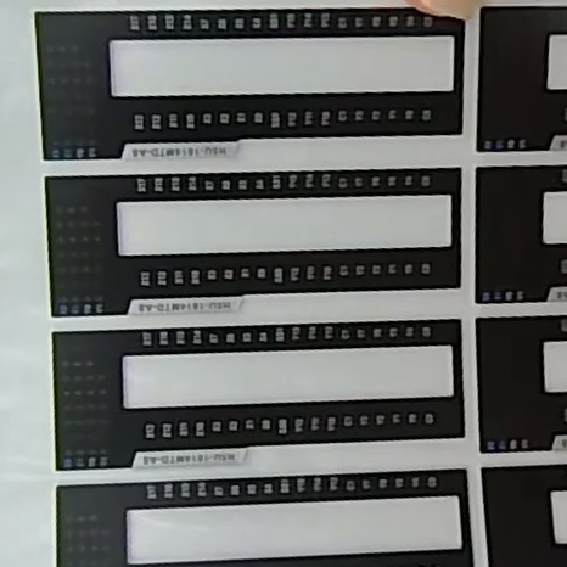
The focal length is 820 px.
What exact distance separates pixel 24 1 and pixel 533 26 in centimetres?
10.4

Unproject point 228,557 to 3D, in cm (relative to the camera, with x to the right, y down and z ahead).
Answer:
(-1.2, 5.8, 17.0)

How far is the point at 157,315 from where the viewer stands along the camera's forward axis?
0.174 metres

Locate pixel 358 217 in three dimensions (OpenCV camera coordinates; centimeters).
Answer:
(1.6, -1.4, 17.7)

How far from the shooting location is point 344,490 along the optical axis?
0.574ft

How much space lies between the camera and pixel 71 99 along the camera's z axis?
0.168 metres

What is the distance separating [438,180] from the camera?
0.585 ft

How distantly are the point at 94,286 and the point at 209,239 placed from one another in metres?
0.026

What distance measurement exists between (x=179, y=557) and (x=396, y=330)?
0.067 m

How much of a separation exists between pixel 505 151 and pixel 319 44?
4.6 cm

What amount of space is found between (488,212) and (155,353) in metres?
0.078

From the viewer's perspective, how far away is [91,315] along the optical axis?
17.2 centimetres

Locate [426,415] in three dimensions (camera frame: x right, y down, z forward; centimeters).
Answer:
(3.1, 2.9, 17.9)

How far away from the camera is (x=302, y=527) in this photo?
6.80 inches

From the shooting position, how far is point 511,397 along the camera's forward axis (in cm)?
18.2

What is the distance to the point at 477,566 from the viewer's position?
6.91 inches

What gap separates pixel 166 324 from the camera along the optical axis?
0.570 ft
